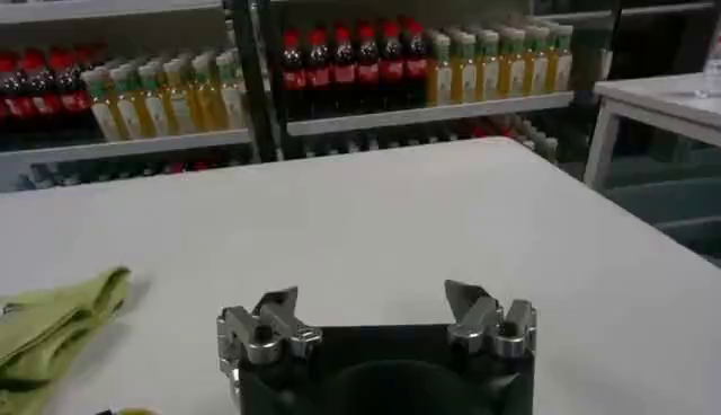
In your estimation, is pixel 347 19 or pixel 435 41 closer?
pixel 435 41

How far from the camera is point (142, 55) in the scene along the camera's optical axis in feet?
3.83

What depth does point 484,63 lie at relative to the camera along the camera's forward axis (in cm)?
108.9

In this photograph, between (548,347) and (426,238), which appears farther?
(426,238)

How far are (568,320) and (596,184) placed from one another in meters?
0.96

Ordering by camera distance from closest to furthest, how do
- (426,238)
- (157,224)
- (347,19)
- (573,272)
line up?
(573,272)
(426,238)
(157,224)
(347,19)

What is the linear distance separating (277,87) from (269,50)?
0.10 meters

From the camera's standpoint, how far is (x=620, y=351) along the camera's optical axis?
10.41 inches

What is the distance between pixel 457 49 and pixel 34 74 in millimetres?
1174

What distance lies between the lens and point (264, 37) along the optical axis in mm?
978

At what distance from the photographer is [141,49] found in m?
1.25

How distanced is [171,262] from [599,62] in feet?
3.83

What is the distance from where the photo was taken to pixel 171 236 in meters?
0.45

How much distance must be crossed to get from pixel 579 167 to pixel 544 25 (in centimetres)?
45.0

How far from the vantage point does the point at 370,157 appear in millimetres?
633

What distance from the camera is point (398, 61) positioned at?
107.4 cm

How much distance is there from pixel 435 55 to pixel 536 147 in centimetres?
47.5

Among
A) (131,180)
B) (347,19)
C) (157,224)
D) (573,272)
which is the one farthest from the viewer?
(347,19)

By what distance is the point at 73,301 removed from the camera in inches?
12.90

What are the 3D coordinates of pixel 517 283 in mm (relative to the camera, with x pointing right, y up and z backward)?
(137, -62, -334)

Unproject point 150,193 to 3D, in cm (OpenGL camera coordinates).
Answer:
(-32.8, 3.3, -56.6)

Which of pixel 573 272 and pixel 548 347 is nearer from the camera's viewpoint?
pixel 548 347

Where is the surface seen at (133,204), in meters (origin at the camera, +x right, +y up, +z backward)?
(-0.334, 0.015, -0.534)
